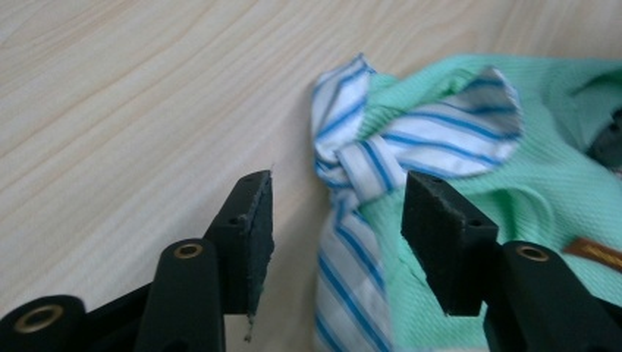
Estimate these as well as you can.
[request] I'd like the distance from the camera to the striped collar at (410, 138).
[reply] about 5.5 in
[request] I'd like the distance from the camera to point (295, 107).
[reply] about 6.6 in
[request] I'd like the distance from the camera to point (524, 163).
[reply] about 6.0 in
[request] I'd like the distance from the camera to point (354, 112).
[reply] about 5.8 in
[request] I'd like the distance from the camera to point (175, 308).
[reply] about 2.1 in
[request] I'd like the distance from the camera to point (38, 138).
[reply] about 5.6 in
